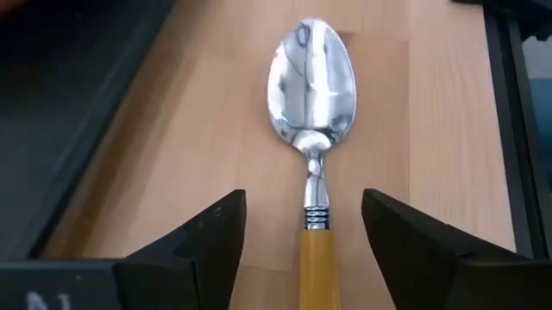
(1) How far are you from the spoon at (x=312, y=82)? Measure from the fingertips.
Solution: It measures 54 mm.
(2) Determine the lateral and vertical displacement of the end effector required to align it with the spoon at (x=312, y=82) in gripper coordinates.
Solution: Move 5 mm right and 45 mm up.
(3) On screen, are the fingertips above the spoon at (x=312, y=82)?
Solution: No.
